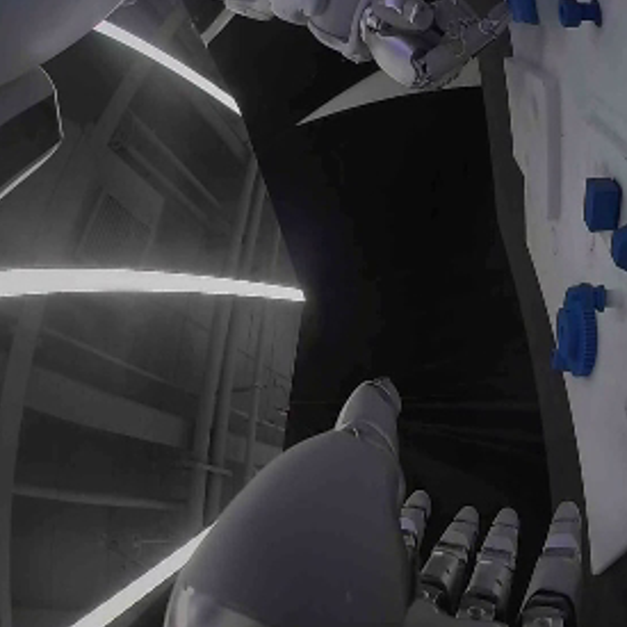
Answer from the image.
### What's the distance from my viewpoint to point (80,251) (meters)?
Around 1.86 m.

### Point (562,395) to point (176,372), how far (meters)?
Around 2.84 m.

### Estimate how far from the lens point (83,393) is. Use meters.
Around 1.71 m.

